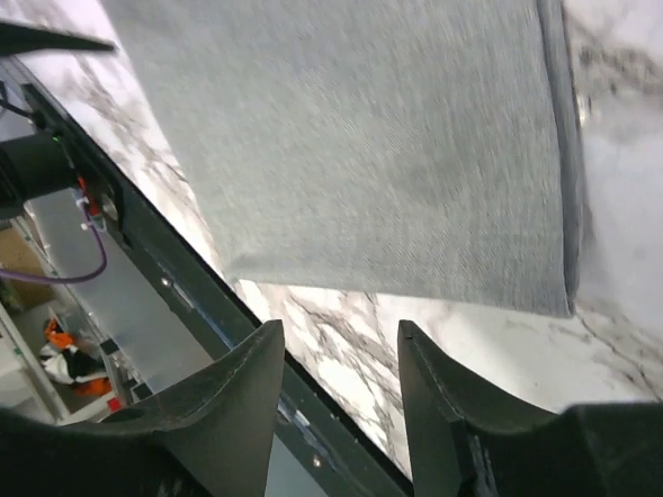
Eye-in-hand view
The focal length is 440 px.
Ignoring sideways offset, the cloth at (x=368, y=145) is ahead of the fingertips along the gripper's axis by 8.7 cm.
The left/right gap between the gripper fingers and the cloth at (x=368, y=145) measures 1.2 cm to the right.
